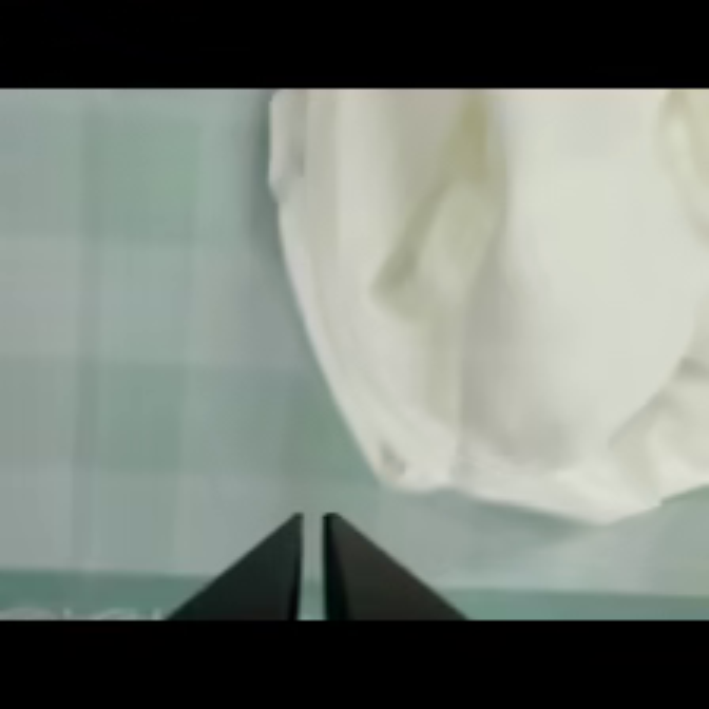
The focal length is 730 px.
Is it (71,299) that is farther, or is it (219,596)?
(71,299)

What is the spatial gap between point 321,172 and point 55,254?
103mm

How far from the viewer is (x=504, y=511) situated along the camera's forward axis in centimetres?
31.3

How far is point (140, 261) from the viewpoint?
10.75 inches

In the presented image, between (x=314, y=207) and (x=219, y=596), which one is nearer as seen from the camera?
(x=219, y=596)

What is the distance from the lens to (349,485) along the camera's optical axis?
303mm

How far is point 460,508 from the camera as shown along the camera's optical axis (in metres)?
0.311

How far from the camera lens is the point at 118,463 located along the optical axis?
291 mm

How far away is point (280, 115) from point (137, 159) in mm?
54

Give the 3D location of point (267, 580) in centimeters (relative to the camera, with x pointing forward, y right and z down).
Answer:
(14.8, -0.8, 3.8)

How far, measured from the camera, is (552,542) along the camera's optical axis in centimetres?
31.8

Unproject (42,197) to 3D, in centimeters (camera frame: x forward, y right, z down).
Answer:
(26.4, -9.6, -7.1)

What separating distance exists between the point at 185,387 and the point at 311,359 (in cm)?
5.1

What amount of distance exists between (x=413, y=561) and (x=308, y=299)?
4.85 inches

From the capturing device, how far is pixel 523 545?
0.317m

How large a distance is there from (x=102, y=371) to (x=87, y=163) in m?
0.077

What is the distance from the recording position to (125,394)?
28.5 cm

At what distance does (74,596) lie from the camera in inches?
11.83

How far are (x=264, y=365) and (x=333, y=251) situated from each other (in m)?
0.052

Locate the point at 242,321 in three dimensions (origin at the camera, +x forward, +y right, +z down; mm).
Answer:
(282, -26, -28)
